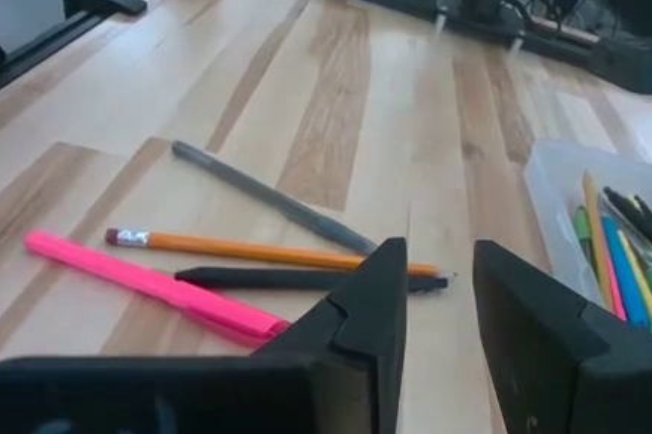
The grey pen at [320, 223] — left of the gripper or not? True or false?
true
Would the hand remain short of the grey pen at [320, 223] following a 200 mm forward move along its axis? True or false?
false
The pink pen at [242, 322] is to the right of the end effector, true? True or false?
false
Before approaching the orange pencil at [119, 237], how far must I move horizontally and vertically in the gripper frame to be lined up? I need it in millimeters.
left: 148 mm, down: 59 mm
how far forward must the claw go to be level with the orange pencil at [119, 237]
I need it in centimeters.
12.0 cm
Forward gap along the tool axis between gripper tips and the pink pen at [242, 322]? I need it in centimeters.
8.9 cm
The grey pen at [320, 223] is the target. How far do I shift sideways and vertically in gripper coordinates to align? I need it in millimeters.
left: 54 mm, down: 74 mm
